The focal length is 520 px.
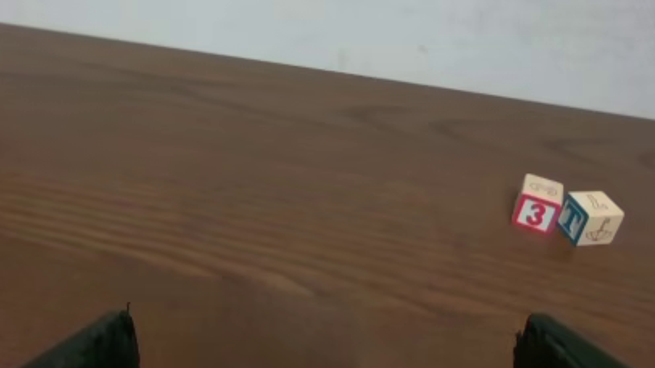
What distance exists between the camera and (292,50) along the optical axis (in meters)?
0.596

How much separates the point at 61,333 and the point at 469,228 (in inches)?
10.84

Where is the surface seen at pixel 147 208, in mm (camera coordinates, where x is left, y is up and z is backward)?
(129, -17, -375)

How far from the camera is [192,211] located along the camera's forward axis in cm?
37.6

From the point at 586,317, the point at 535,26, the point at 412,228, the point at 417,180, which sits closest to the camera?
the point at 586,317

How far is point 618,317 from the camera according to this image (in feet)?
1.098

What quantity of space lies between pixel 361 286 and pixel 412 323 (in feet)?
0.130

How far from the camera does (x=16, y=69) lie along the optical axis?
1.746 ft

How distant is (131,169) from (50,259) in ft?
0.347

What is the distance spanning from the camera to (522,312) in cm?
33.0

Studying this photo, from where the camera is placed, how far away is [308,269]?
34.1 cm

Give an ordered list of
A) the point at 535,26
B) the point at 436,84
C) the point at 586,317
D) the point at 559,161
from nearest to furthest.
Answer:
the point at 586,317 → the point at 559,161 → the point at 535,26 → the point at 436,84

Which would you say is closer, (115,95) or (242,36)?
(115,95)

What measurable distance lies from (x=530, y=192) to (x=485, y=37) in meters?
0.238

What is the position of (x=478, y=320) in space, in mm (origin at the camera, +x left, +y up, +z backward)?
(-91, -82, -320)

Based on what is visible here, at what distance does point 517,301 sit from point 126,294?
0.790ft

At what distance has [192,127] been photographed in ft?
1.547

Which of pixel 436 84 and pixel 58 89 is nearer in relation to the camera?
pixel 58 89

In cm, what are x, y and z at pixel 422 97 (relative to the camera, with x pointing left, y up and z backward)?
(-10.5, 9.6, -57.5)

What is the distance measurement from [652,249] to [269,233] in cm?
28.6

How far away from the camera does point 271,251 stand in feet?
1.154

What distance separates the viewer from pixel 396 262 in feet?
1.166

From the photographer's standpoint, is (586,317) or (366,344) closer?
(366,344)
